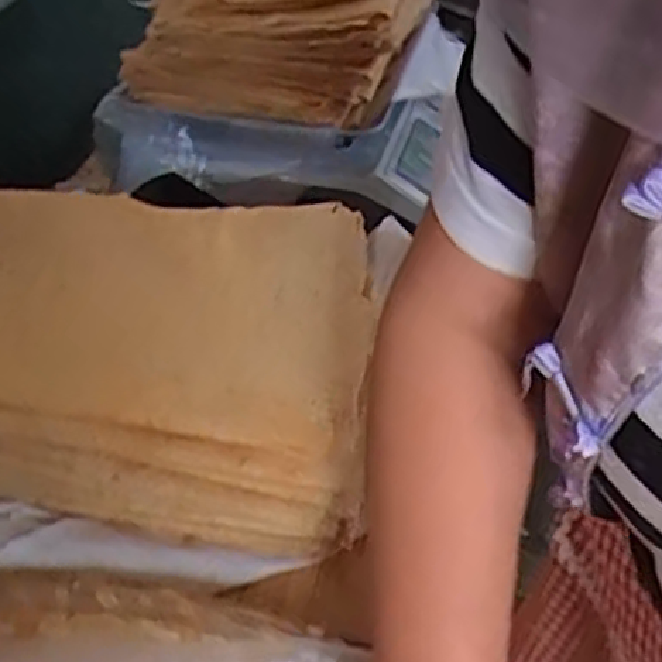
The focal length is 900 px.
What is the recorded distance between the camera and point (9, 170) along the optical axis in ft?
3.44

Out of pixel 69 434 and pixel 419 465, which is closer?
pixel 419 465

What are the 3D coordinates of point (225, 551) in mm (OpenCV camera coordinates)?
(-65, 135, 547)

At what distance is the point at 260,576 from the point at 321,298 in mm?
174

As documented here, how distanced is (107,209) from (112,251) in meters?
0.04

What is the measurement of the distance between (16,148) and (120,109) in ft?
1.17

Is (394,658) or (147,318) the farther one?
(147,318)

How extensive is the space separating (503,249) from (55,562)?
12.78 inches

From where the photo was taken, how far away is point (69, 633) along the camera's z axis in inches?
20.06

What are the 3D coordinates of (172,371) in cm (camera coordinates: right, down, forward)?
(-9.3, 2.4, 52.7)

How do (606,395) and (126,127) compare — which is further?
(126,127)

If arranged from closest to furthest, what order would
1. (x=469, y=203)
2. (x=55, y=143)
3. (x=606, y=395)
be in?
1. (x=606, y=395)
2. (x=469, y=203)
3. (x=55, y=143)

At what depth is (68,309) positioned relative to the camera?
0.54 meters

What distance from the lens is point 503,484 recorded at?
393 millimetres

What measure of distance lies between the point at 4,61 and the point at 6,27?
1.48 inches

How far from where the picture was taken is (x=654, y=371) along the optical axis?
281 millimetres

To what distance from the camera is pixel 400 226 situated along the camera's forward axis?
29.12 inches

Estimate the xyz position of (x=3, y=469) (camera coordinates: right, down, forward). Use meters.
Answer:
(-0.195, 0.082, 0.528)

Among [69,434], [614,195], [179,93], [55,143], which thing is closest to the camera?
[614,195]

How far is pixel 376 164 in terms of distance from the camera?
774mm

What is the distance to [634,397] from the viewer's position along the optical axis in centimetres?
29.1

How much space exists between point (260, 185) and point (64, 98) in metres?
0.52

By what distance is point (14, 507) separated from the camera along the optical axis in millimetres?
551
